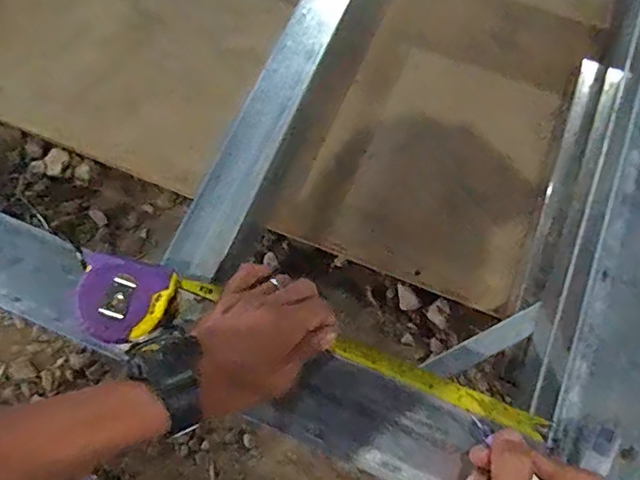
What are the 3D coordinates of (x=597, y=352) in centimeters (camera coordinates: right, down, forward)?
(23.1, 9.3, 43.0)

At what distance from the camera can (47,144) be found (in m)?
0.703

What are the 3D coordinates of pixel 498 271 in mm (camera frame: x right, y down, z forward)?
(223, 40, 645)

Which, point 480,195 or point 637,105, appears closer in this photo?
point 637,105

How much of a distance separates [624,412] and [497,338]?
0.141 metres

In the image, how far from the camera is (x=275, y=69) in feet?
1.703

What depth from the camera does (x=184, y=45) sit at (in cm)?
70.0

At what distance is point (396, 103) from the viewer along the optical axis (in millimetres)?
734

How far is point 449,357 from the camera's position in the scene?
531mm

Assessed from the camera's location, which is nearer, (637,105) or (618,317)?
(618,317)

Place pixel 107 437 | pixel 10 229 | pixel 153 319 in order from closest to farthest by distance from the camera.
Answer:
pixel 107 437
pixel 153 319
pixel 10 229

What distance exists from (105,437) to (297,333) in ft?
0.490

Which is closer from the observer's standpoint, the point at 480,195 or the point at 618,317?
the point at 618,317

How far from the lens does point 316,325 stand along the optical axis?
0.415 meters

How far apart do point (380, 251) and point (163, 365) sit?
0.370 metres

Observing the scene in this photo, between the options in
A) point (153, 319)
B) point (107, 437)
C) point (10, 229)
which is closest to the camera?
point (107, 437)

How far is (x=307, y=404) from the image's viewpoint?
0.423 metres

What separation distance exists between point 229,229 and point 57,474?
23.2 centimetres

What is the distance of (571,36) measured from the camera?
75.0 cm

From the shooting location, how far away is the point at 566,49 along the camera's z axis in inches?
30.01

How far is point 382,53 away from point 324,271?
0.321 metres

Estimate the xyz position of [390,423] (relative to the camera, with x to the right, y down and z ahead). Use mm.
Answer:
(57, 149, 416)

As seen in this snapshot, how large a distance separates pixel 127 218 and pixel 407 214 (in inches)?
14.65
